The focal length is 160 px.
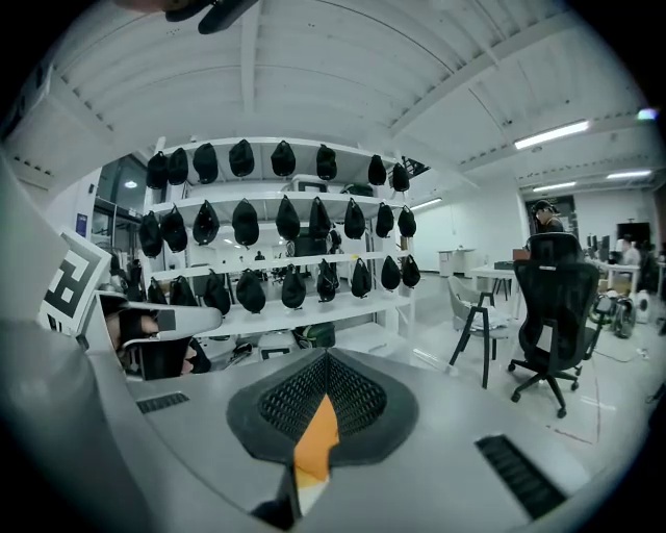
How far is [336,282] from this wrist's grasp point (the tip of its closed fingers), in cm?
87.4

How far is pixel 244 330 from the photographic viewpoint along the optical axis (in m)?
0.845

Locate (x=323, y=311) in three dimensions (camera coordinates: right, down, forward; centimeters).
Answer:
(-4.5, 27.3, 108.9)

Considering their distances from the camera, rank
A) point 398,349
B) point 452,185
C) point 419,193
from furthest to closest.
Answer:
point 419,193 → point 452,185 → point 398,349

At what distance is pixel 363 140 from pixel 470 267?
3995 millimetres

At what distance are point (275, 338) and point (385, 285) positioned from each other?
965 mm

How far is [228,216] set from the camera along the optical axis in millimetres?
1067

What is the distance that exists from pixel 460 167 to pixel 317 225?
3.807 metres

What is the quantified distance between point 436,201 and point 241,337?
546.0cm

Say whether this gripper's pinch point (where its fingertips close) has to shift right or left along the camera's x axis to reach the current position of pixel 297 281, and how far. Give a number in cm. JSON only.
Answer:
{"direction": "left", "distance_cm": 17.8}

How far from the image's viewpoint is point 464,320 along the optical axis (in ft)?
2.931

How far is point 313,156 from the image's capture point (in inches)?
41.83

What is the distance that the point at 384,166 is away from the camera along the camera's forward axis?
4.009 ft

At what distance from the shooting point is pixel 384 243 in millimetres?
1667

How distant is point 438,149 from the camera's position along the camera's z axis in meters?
2.022

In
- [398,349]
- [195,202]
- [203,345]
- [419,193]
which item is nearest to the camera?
[195,202]

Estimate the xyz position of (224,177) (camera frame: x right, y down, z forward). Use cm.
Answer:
(-97.3, -88.7, 115.9)

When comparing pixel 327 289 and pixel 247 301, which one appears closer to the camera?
pixel 247 301

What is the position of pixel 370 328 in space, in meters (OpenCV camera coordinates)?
(0.472, 0.628, 1.699)

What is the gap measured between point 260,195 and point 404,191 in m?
1.148

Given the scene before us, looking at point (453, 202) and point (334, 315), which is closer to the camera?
point (334, 315)

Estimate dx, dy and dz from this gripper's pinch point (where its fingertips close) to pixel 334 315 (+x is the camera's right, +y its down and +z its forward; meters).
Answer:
(0.042, 0.238, 0.940)

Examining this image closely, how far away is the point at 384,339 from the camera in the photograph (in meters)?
1.401

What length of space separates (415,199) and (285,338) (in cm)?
550.2

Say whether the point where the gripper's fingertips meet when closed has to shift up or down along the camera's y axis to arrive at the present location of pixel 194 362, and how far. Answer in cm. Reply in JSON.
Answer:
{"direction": "down", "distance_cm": 48.1}

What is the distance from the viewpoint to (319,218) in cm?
90.9

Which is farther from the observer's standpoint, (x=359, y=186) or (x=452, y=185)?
(x=452, y=185)
